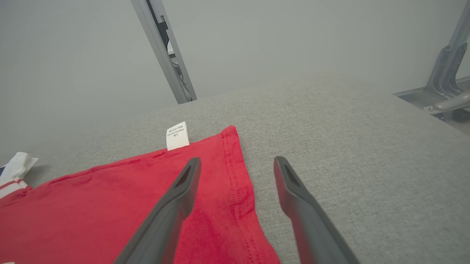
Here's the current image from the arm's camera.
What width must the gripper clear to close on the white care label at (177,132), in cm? 2.5 centimetres wide.
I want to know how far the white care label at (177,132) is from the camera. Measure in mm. Approximately 210 millimetres.
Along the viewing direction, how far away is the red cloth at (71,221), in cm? Somewhere near 16.0 centimetres.
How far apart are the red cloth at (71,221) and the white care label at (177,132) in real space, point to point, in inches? roughly 5.1 inches
